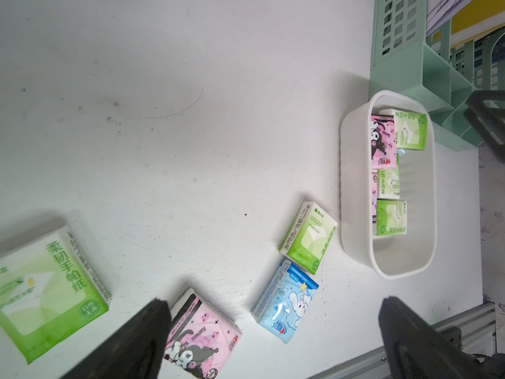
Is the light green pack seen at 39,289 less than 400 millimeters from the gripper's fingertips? yep
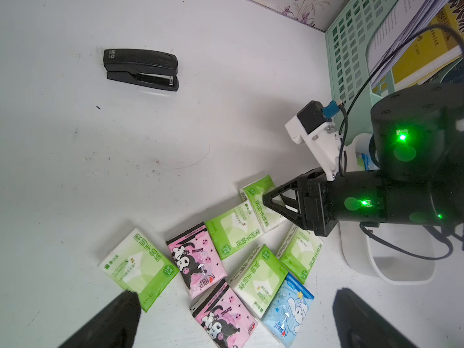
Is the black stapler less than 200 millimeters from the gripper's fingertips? nope
